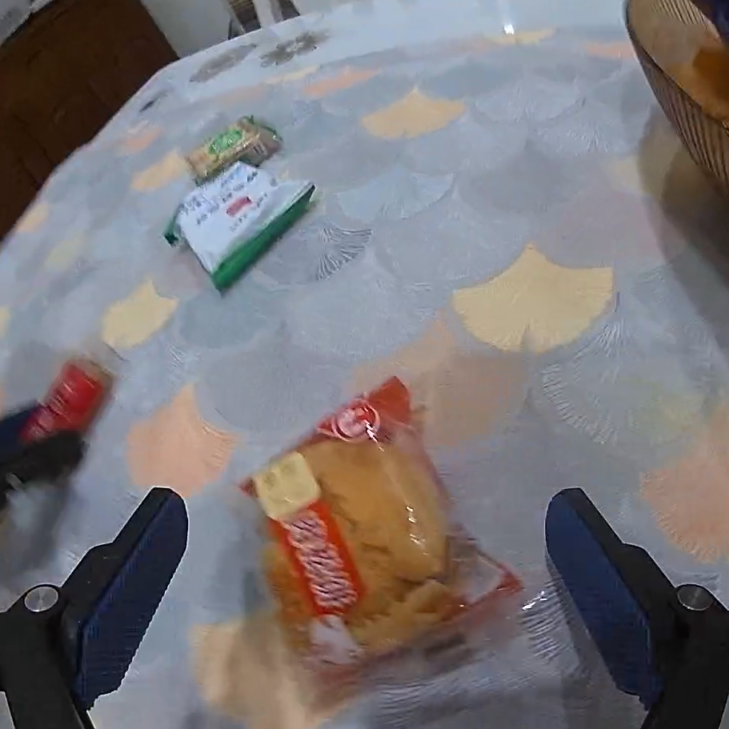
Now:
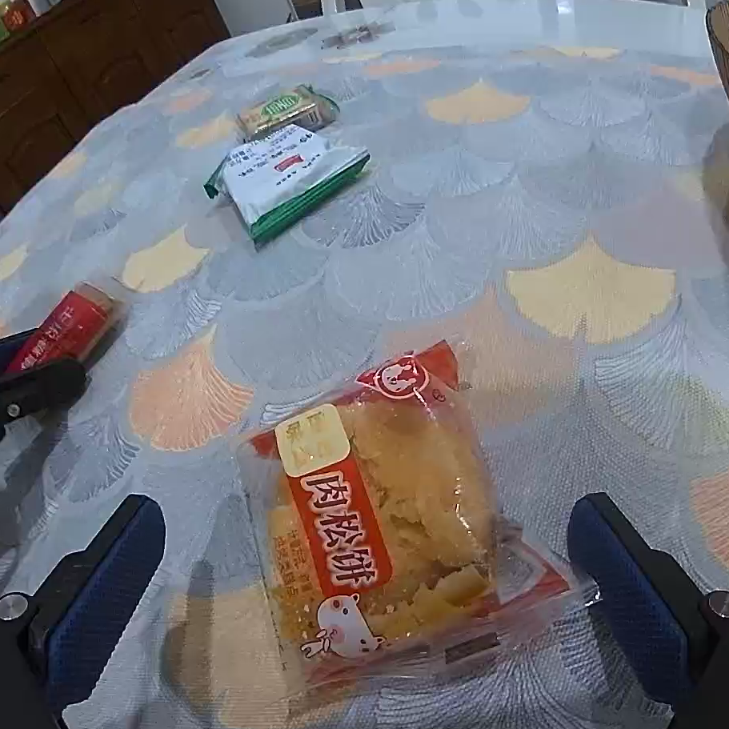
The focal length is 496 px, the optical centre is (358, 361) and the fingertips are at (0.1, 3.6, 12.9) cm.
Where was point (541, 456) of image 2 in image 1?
[497, 467]
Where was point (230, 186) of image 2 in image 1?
[187, 235]
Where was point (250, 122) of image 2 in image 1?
[199, 164]
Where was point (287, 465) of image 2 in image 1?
[268, 509]
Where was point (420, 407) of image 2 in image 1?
[374, 447]
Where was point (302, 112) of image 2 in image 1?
[246, 146]
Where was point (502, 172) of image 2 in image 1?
[443, 186]
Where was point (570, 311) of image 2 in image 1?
[514, 324]
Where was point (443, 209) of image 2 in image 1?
[390, 233]
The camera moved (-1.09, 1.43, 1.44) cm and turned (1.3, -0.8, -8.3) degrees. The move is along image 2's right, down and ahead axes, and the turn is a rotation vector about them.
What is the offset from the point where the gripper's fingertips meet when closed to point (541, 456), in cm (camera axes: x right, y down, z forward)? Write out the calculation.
Same point in image 1: (497, 467)
Lens distortion: too large to triangulate
Depth ≈ 12.1 cm
Right of the camera ≈ 4.7 cm
Down from the camera ≈ 2.5 cm
Offset = (right, down, depth) - fingertips = (4.7, 2.5, 12.1) - (0.1, 3.6, 12.9) = (4.6, -1.1, -0.8) cm
Is that point where the fingertips would close? maybe
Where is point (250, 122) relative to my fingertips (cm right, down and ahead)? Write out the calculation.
Same point in image 1: (199, 164)
Lens distortion: too large to triangulate
Depth ≈ 26.3 cm
Right of the camera ≈ -6.4 cm
Down from the camera ≈ -14.1 cm
Offset = (right, down, depth) - fingertips = (-6.4, -14.1, 26.3) - (0.1, 3.6, 12.9) = (-6.5, -17.7, 13.4) cm
Is that point where the fingertips would close? no
